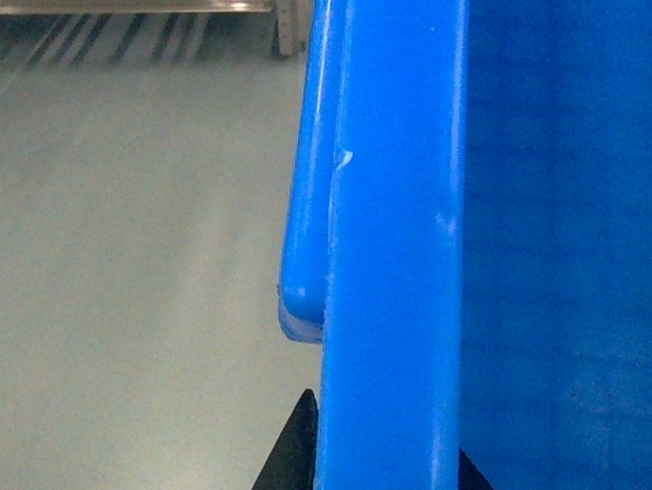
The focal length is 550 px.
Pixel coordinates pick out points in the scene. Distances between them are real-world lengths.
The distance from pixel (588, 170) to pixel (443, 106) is nineteen centimetres.
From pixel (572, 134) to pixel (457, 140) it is nineteen centimetres.
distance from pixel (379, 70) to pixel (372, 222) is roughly two centimetres
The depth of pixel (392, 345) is six centimetres.
